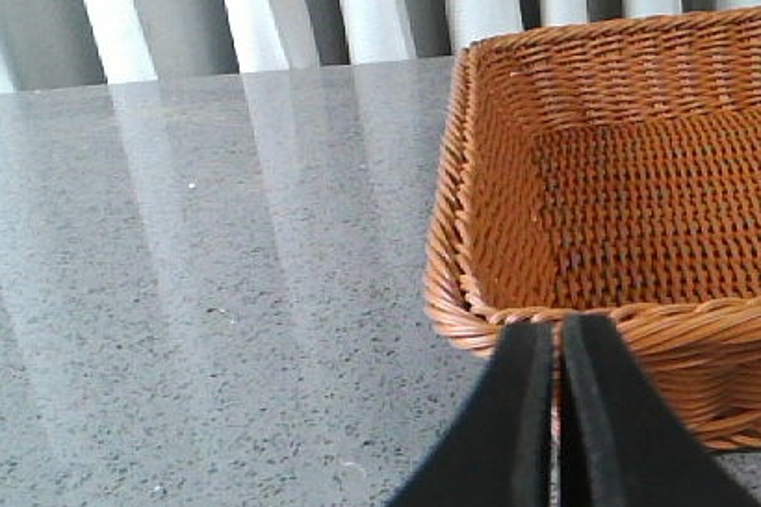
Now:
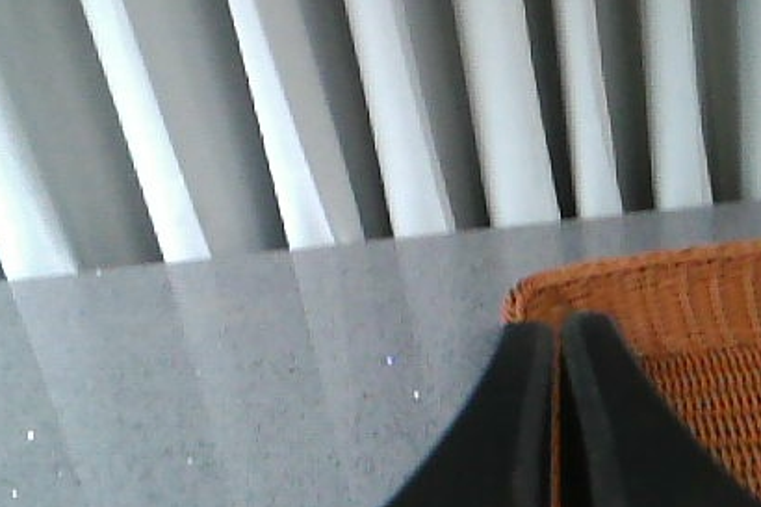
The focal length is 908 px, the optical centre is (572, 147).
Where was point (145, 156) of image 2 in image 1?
out of view
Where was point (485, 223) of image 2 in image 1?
[447, 54]
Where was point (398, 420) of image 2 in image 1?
[341, 184]
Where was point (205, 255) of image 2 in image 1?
[151, 78]
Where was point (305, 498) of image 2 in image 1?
[235, 237]
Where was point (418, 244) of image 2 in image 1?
[376, 67]
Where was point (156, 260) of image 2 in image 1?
[99, 83]
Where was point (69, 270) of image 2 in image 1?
[7, 90]
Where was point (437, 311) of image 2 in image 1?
[390, 110]
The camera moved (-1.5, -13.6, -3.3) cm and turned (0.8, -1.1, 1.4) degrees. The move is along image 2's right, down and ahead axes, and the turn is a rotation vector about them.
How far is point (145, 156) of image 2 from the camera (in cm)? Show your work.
In image 1: out of view, so can't triangulate
Depth ~ 77.1 cm
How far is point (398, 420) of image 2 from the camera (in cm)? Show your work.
In image 1: (341, 184)
Lens distortion: small
Corrected for the turn = (341, 184) rotated by (-0.8, 1.1, -1.4) degrees = (360, 202)
Shift in y = 202 - 420 = -218 px
Pixels from centre = 202 - 147 = 55 px
Depth = (focal length * move down - pixels from centre * move ahead) / shift = (908 * (-13.6) - 55 * (-3.3)) / (-218) = (-12348.8 - (-181.5)) / (-218) = -12167.3 / (-218) = 55.8 cm
